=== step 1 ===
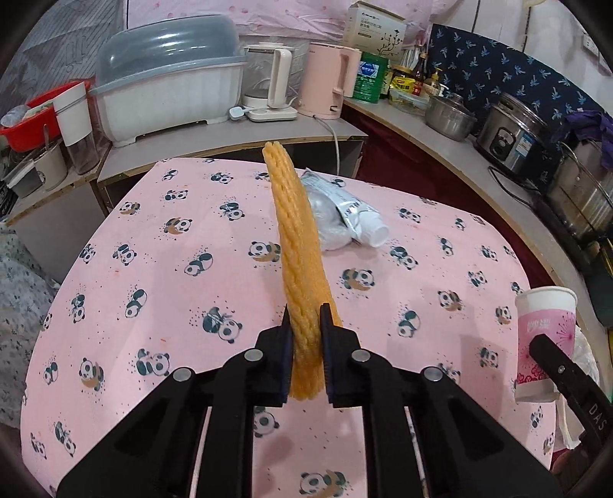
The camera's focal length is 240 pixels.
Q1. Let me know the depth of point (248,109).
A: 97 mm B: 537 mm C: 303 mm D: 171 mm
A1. B: 537 mm

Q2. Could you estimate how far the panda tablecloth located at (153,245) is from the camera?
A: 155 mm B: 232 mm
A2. B: 232 mm

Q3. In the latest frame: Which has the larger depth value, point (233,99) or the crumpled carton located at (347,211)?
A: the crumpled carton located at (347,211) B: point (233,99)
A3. B: point (233,99)

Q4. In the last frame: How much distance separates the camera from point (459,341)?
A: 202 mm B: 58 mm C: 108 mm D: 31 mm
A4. A: 202 mm

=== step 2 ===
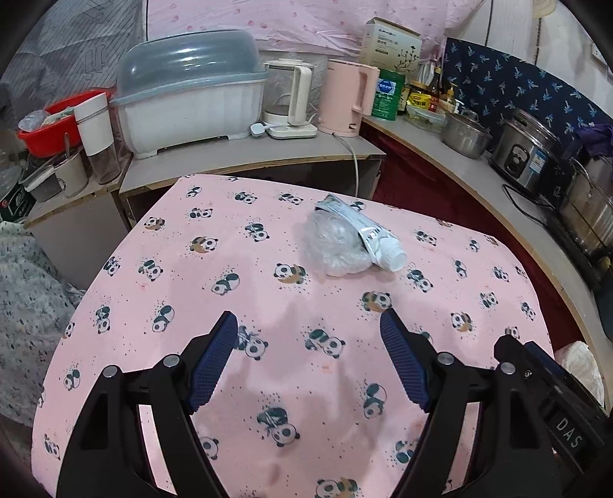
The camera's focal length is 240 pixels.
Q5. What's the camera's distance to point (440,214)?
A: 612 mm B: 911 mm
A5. A: 612 mm

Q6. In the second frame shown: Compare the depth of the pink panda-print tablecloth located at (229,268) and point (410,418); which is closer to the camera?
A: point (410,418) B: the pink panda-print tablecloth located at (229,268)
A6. A: point (410,418)

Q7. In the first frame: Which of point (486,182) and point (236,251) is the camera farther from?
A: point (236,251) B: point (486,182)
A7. B: point (486,182)

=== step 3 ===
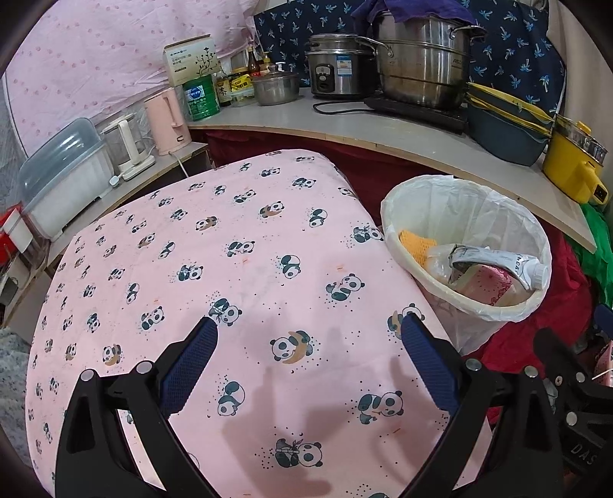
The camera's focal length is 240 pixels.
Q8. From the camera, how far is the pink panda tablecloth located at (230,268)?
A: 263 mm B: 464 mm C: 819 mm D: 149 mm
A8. A: 263 mm

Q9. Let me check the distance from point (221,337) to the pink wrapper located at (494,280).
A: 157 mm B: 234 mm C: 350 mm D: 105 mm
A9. C: 350 mm

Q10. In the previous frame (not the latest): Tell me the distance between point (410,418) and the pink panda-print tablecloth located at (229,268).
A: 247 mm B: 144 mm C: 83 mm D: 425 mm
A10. A: 247 mm

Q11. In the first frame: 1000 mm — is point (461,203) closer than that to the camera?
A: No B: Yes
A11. B: Yes

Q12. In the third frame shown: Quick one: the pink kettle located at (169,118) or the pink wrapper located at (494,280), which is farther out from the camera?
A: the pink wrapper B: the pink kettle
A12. B: the pink kettle

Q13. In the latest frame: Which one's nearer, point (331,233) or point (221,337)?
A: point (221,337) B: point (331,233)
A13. A: point (221,337)

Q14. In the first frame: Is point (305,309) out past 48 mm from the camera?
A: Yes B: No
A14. A: Yes

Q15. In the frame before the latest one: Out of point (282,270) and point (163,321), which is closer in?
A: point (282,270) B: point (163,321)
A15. B: point (163,321)

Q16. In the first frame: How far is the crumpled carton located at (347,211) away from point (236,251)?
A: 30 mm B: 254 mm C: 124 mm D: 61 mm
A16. C: 124 mm

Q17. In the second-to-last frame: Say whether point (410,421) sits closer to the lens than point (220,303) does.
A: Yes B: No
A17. A: Yes

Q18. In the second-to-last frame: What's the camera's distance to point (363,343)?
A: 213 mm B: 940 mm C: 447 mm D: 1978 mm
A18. A: 213 mm

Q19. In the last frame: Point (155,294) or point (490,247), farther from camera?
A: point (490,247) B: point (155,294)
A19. A: point (490,247)

